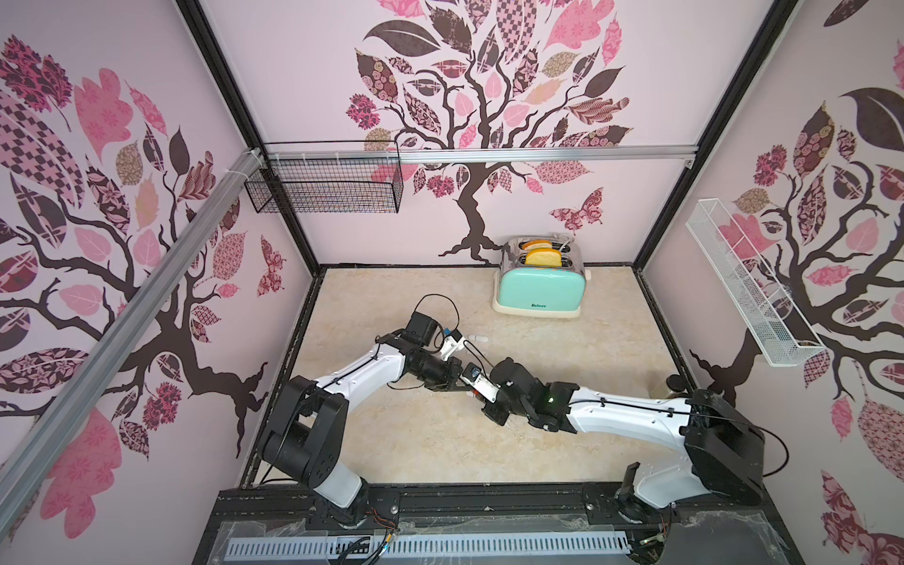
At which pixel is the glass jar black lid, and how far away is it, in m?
(676, 382), 0.845 m
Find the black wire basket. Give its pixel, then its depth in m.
(334, 176), 0.959 m
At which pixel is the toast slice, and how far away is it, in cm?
(544, 257), 98.2 cm
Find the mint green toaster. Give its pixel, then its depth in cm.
(538, 276), 97.2 cm
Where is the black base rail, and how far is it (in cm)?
(741, 531), 72.4 cm
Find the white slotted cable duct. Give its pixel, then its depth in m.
(527, 544), 0.713 m
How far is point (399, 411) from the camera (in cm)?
90.8
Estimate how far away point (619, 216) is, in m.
1.13
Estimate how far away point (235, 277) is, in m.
0.84
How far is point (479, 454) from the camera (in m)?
0.83
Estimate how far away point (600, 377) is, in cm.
95.9
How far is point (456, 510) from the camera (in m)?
0.76
